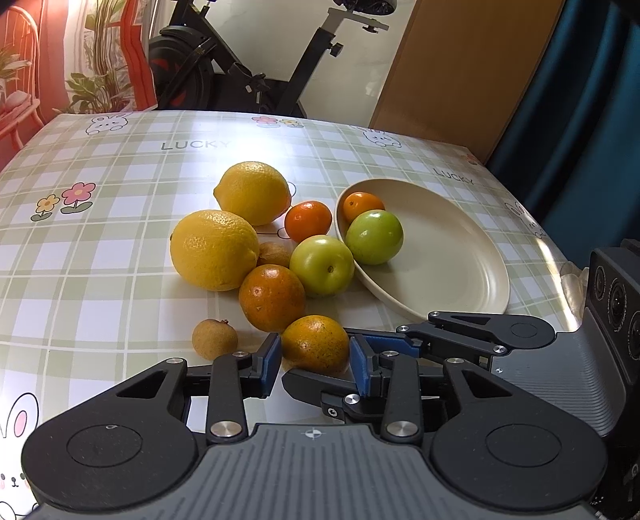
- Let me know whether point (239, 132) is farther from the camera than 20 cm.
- yes
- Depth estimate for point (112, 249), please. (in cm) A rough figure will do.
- 21 cm
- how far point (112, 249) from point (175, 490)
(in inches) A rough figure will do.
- 9 in
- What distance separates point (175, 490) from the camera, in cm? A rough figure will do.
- 4 cm
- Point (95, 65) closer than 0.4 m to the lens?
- no
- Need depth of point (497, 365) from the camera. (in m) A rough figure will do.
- 0.12 m
